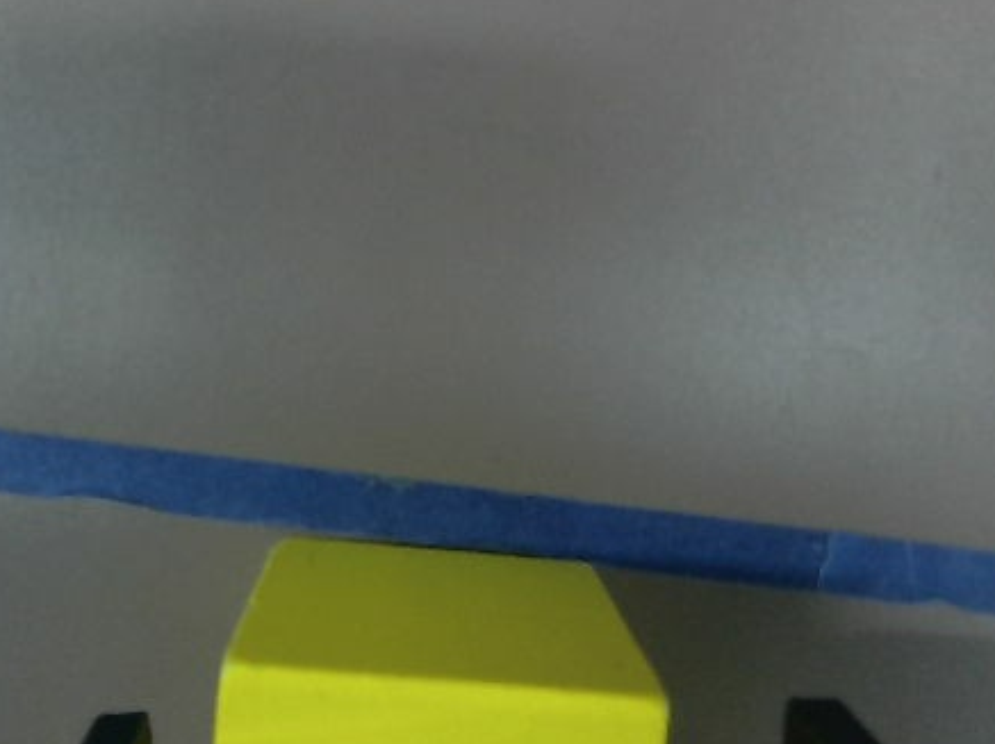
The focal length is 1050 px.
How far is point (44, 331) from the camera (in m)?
0.171
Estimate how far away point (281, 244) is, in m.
0.170
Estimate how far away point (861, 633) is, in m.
0.175
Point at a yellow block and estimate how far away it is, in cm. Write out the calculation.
Pixel: (440, 726)
Edges: (214, 716), (667, 728)
Size in pixels = √((667 − 214)² + (728 − 716)²) = 453 px
Real size ≈ 5.2 cm
Distance from the camera = focal length × real size ÷ size in pixels = 1050 × 5.2 ÷ 453 = 12.1 cm
